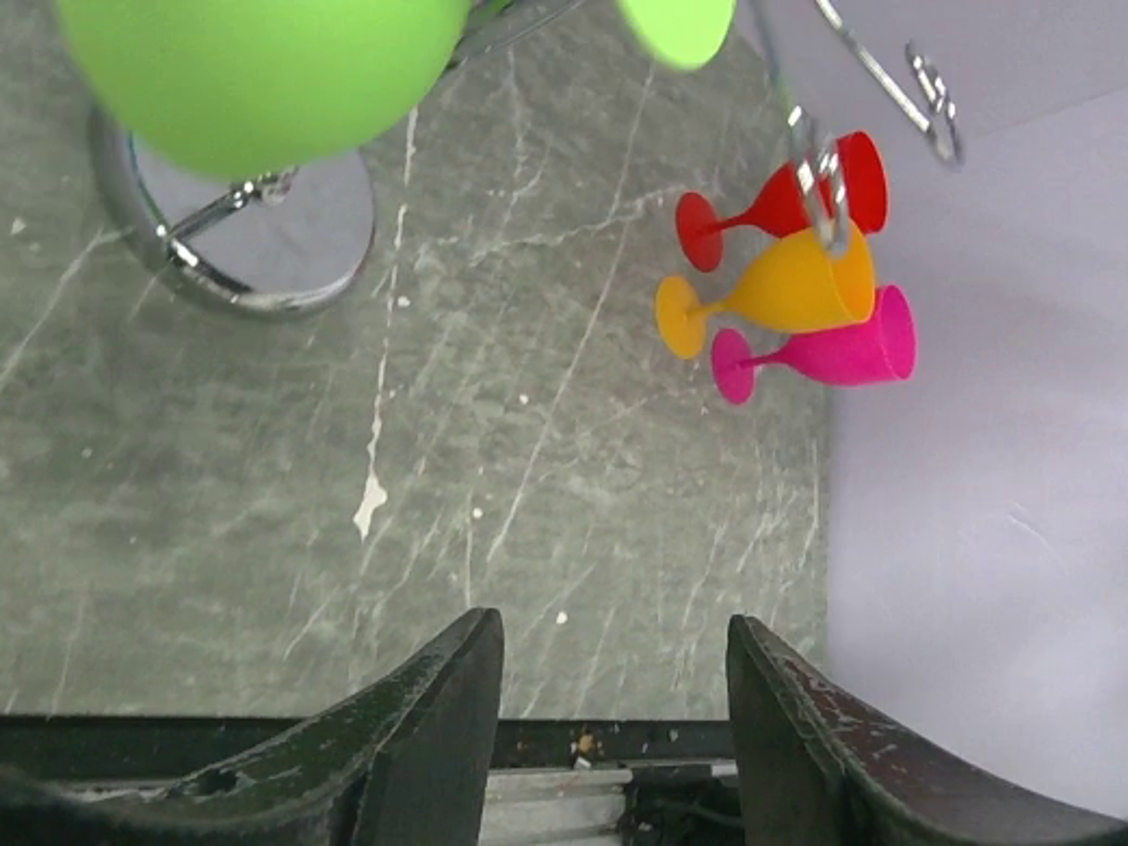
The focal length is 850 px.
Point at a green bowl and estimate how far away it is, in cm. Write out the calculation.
Pixel: (256, 76)
Edge pixels: (94, 90), (427, 90)
Apparent size = 427 − 94 = 333 px
Real size ≈ 8.5 cm
Distance = focal length × real size ÷ apparent size = 850 × 8.5 ÷ 333 = 21.7 cm
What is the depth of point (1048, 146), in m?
0.925
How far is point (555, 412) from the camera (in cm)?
62.5
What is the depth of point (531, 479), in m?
0.603
